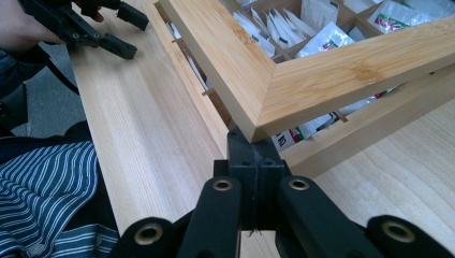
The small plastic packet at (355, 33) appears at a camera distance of 19.2 centimeters.
